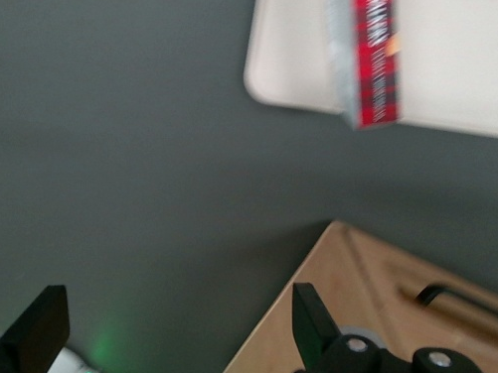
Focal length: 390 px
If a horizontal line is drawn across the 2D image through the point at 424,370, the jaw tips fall above it.
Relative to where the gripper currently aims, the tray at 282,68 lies 105 mm right and 113 mm up.
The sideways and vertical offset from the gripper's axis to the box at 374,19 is 161 mm right and 147 mm up.
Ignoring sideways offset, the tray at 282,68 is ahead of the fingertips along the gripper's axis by 315 mm.
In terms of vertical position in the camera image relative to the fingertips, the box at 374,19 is further up.
